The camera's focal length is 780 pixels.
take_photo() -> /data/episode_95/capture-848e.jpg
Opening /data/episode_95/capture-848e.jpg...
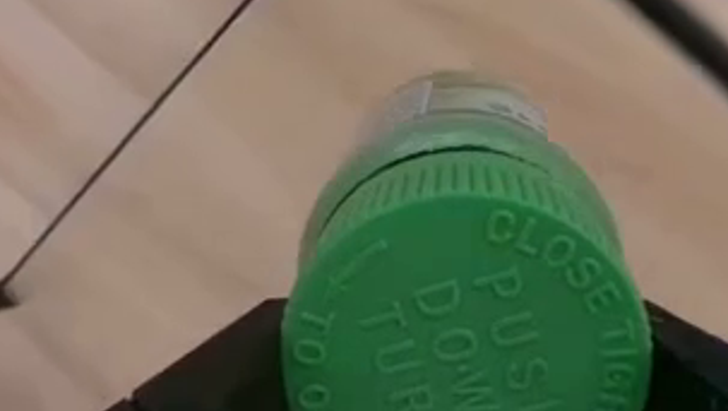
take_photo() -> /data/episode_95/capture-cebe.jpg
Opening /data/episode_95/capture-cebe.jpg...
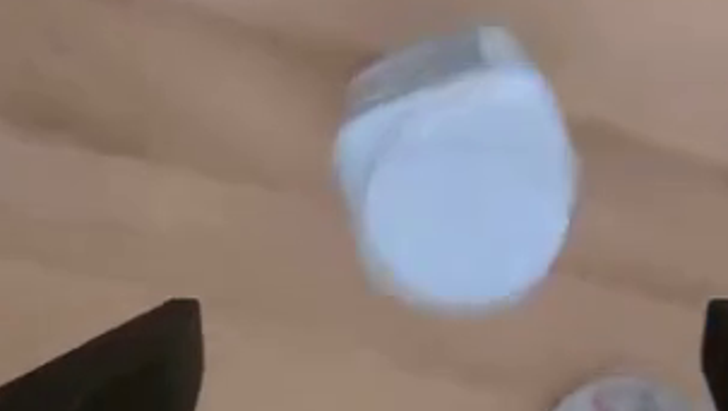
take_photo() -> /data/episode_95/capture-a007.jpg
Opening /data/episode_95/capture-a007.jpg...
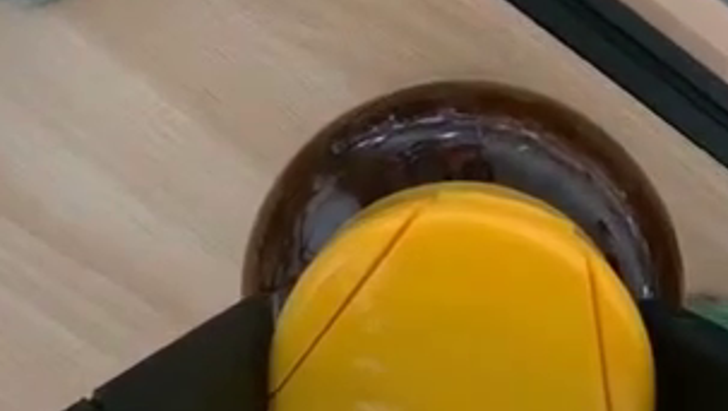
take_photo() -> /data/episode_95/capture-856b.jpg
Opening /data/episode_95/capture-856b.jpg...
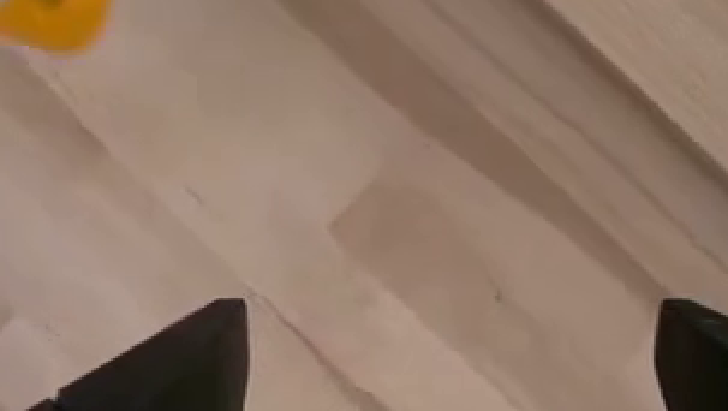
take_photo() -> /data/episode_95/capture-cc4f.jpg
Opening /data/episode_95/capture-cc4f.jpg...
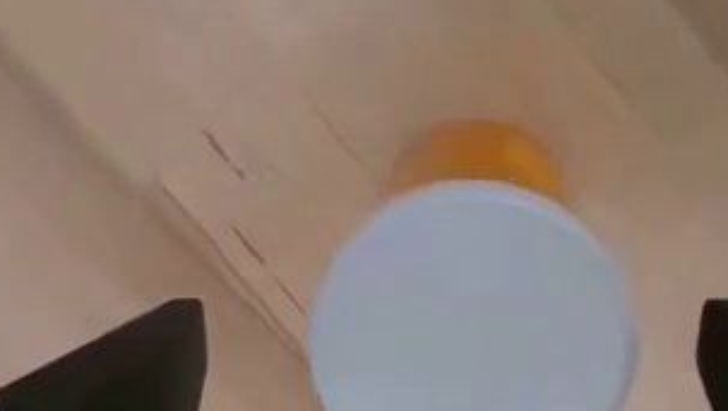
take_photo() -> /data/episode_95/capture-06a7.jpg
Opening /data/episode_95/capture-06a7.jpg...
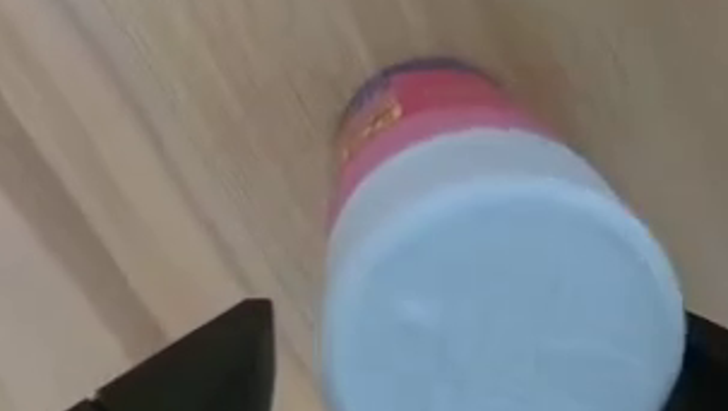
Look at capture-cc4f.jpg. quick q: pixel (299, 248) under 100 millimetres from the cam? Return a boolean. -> false
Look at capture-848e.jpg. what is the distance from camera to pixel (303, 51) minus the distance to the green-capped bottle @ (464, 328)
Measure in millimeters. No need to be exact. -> roughly 156 millimetres
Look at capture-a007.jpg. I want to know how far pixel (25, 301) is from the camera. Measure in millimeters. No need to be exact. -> roughly 251 millimetres
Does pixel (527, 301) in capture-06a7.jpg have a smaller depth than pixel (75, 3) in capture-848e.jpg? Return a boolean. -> true
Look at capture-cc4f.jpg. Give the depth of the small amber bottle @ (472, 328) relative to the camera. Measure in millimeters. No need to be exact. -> roughly 102 millimetres
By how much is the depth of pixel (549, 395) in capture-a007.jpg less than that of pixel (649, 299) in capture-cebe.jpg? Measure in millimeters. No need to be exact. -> 155 millimetres
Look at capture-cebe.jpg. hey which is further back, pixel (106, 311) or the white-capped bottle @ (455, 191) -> pixel (106, 311)
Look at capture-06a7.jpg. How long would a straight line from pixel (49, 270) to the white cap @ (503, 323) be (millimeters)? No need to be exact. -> roughly 166 millimetres
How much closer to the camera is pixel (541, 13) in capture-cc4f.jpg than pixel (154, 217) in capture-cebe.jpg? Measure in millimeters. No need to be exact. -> 87 millimetres
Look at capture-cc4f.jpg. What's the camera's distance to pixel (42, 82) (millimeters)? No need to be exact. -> roughly 176 millimetres
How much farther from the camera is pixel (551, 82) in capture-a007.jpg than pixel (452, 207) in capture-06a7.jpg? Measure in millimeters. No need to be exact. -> 141 millimetres
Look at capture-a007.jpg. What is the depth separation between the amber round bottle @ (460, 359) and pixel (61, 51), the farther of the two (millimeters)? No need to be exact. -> roughly 147 millimetres
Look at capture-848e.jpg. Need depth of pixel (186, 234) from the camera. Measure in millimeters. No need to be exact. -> roughly 250 millimetres
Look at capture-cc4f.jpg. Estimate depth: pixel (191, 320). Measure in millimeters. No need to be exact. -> roughly 102 millimetres
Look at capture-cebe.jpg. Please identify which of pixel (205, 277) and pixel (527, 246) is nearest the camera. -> pixel (527, 246)
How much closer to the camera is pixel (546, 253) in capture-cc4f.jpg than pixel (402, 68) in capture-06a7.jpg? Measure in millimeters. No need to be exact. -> 52 millimetres
